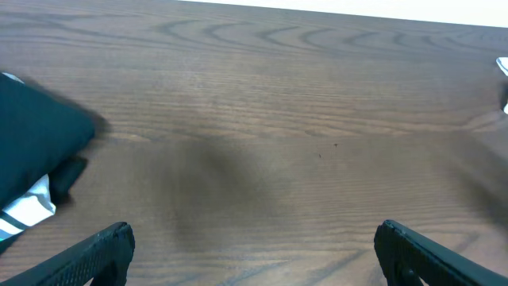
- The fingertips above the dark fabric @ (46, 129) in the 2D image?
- No.
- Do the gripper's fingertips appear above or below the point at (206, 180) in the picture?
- Below.
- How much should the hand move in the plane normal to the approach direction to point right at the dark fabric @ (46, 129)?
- Left 22.6 cm and down 3.5 cm.
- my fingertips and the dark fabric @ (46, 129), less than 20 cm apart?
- No.
